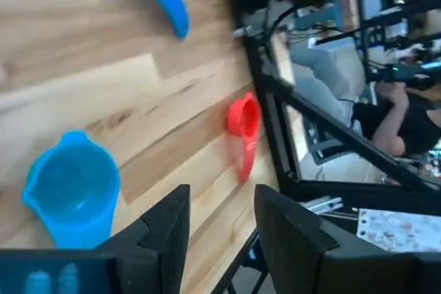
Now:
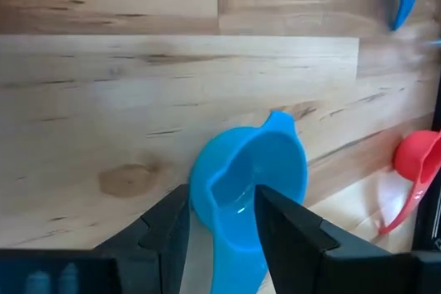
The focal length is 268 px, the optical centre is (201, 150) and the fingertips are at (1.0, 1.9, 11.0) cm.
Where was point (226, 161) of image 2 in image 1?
[33, 176]
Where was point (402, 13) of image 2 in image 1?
[179, 27]
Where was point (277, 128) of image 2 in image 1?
[71, 143]
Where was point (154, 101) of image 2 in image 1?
out of view
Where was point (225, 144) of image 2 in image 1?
[37, 165]
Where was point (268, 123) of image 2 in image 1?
[62, 142]
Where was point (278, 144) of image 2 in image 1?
[80, 152]
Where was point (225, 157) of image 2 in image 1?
[34, 174]
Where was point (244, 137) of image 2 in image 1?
[44, 157]
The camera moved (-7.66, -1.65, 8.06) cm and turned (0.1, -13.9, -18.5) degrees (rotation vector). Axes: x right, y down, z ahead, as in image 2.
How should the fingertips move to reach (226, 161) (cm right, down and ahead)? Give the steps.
Same point in image 1: (33, 176)
Lens distortion: small
Corrected for the turn = (33, 176) rotated by (-0.1, 13.9, 18.5) degrees = (112, 135)
Disparity in x = 112 - 226 = -114 px
Pixels from centre = 112 - 201 = -89 px
Depth = (focal length × move right - pixels from centre × move ahead) / disparity = (268 × (-7.66) - (-89) × 8.06) / (-114) = (-2052.88 - (-717.34)) / (-114) = -1335.54 / (-114) = 11.7 cm
Right of the camera = (x - centre x) × depth / focal length = (226 - 201) × 11.7 / 268 = 1.1 cm
Down from the camera = (y - centre y) × depth / focal length = (161 - 150) × 11.7 / 268 = 0.5 cm
From the fingertips = (right, down, depth) - fingertips = (1.1, 0.5, 11.7) - (1.0, 1.9, 11.0) = (0.1, -1.4, 0.7) cm
If I closed now, would that point be between the fingertips? maybe
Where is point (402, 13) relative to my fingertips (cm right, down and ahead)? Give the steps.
Same point in image 1: (179, 27)
Lens distortion: small
Corrected for the turn = (179, 27) rotated by (-0.1, 13.9, 18.5) degrees = (285, 34)
Disparity in x = 285 - 402 = -117 px
Pixels from centre = 285 - 201 = 84 px
Depth = (focal length × move right - pixels from centre × move ahead) / disparity = (268 × (-7.66) - 84 × 8.06) / (-117) = (-2052.88 - 677.04) / (-117) = -2729.92 / (-117) = 23.3 cm
Right of the camera ≈ 17.7 cm
Down from the camera ≈ -12.1 cm
From the fingertips = (right, down, depth) - fingertips = (17.7, -12.1, 23.3) - (1.0, 1.9, 11.0) = (16.7, -14.0, 12.3) cm
If I closed now, would that point be between the fingertips? no
